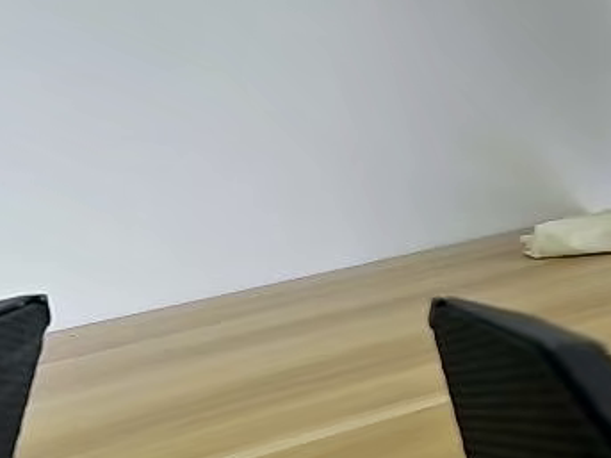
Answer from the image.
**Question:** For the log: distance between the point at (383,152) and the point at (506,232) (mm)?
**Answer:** approx. 220 mm

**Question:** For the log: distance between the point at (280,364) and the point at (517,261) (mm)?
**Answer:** approx. 357 mm

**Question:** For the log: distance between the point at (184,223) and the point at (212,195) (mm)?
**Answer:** approx. 49 mm

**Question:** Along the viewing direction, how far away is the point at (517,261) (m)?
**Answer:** approx. 0.640 m

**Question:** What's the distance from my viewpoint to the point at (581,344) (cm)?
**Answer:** approx. 7.2 cm

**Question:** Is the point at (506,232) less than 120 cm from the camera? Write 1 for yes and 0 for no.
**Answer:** 1

